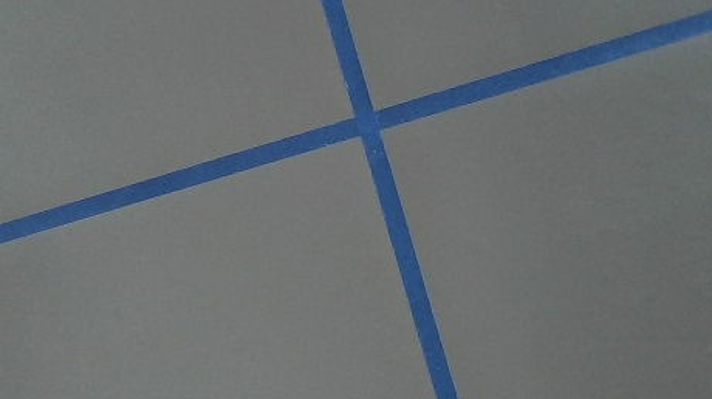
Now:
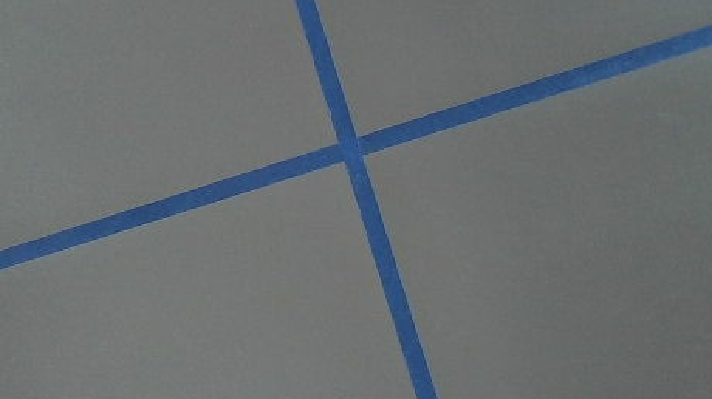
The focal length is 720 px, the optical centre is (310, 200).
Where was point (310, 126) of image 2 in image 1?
[326, 99]
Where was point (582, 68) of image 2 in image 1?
[611, 43]
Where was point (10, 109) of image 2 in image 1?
[13, 76]
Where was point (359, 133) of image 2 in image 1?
[377, 107]
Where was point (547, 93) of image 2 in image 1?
[573, 68]
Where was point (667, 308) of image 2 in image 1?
[693, 293]
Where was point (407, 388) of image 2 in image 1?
[422, 372]
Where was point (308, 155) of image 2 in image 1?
[323, 129]
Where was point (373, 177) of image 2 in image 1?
[390, 152]
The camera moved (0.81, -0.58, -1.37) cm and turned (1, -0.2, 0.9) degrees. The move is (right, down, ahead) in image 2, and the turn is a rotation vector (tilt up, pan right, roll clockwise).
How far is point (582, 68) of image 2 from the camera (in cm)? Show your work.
Match in image 1: (611, 43)
Lens distortion: small
Without the rotation = (611, 43) rotated by (-1, 0.2, -0.9) degrees = (610, 51)
Shift in x = 610 - 582 = 28 px
Pixels from centre = 610 - 310 = 300 px
Depth = (focal length * move right - pixels from centre * move ahead) / shift = (720 * 0.81 - 300 * (-1.37)) / 28 = (583.2 - (-411)) / 28 = 994.2 / 28 = 35.5 cm
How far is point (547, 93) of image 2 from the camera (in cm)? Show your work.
Match in image 1: (573, 68)
Lens distortion: small
Without the rotation = (573, 68) rotated by (-1, 0.2, -0.9) degrees = (573, 77)
Shift in x = 573 - 547 = 26 px
Pixels from centre = 573 - 310 = 263 px
Depth = (focal length * move right - pixels from centre * move ahead) / shift = (720 * 0.81 - 263 * (-1.37)) / 26 = (583.2 - (-360.31)) / 26 = 943.51 / 26 = 36.3 cm
